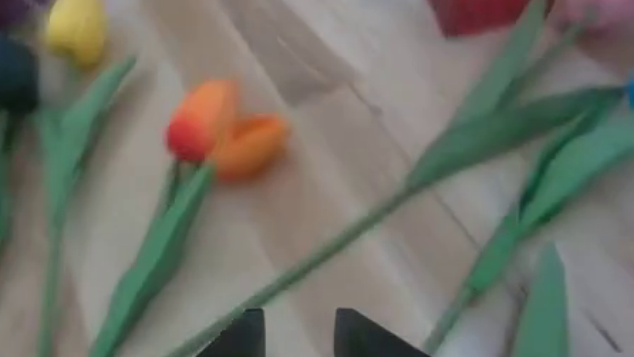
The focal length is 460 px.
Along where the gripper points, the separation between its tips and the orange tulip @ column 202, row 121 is 11.4 centimeters.
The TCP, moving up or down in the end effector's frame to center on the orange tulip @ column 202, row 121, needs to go 3.6 centimeters up.
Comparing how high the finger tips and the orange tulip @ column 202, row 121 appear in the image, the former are lower.
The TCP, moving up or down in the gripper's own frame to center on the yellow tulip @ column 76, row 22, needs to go 8.4 centimeters up.
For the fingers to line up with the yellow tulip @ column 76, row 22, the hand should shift 11.4 centimeters to the left.
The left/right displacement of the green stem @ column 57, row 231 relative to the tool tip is 11.0 centimeters to the left.
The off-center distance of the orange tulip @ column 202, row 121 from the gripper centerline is 3.4 centimeters to the left.
